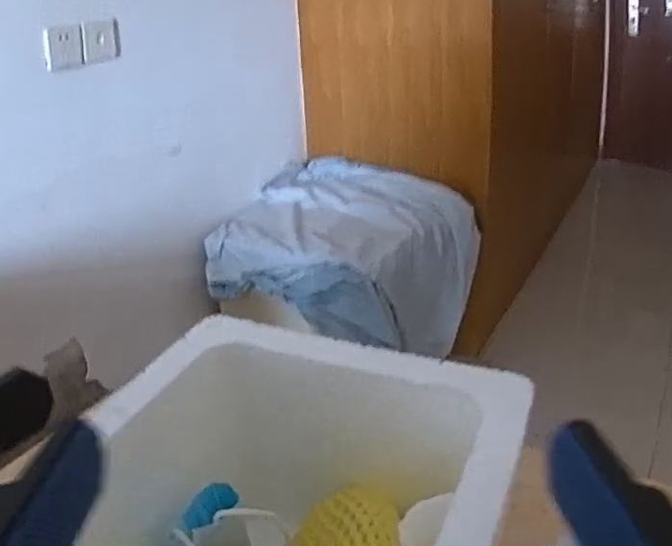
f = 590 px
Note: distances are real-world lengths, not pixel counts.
Compute the norm of the vector from pixel [547, 298] to pixel [231, 201]. Answer in a sentence.
Answer:
It comes to 1.23 m.
Tell me: pixel [534, 270] or pixel [479, 13], which is nearer the camera? Answer in a sentence.
Answer:
That's pixel [479, 13].
Identify the one closer to the camera: pixel [652, 159] or pixel [231, 201]. Answer in a sentence.
Answer:
Pixel [231, 201] is nearer the lens.
